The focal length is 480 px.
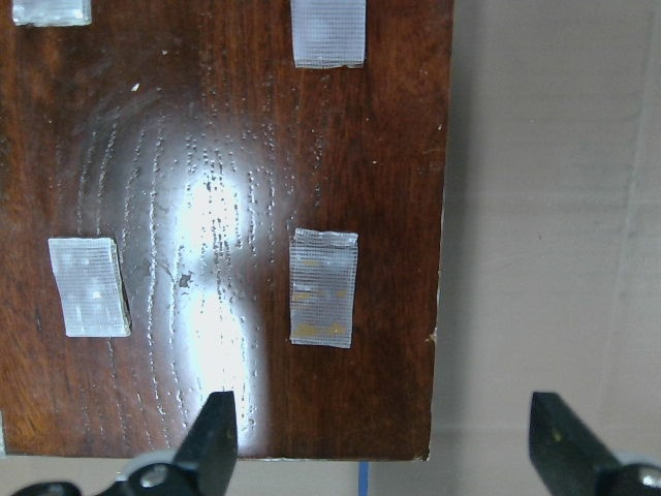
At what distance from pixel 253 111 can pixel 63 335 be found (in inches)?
6.10

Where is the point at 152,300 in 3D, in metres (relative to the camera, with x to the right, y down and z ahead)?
(-0.094, 0.026, 0.248)

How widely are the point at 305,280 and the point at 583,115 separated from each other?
12.77 inches

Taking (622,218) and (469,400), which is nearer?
(622,218)

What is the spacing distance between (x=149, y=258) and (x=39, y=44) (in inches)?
4.34

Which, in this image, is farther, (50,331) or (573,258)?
(573,258)

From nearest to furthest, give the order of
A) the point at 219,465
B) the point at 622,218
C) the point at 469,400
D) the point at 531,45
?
the point at 219,465, the point at 531,45, the point at 622,218, the point at 469,400

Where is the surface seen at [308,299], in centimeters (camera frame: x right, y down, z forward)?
(-1.3, 2.5, 24.6)

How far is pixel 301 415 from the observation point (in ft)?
0.87

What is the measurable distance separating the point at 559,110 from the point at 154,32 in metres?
0.35

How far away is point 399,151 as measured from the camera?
230 mm

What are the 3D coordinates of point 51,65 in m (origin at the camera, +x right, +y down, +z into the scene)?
(-0.131, -0.086, 0.222)

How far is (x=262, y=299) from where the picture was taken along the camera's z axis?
0.813 feet

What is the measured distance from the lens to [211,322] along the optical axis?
251 millimetres

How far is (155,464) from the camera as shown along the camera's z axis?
4.17 inches

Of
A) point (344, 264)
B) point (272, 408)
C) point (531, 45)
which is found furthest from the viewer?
point (531, 45)

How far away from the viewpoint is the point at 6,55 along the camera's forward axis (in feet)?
0.73

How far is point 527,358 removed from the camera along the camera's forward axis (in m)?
0.48

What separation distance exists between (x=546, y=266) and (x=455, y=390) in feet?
0.50

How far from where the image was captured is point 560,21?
0.41 meters

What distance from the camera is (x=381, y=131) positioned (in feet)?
0.75

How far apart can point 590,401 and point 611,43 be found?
341 millimetres

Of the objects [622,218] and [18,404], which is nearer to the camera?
[18,404]
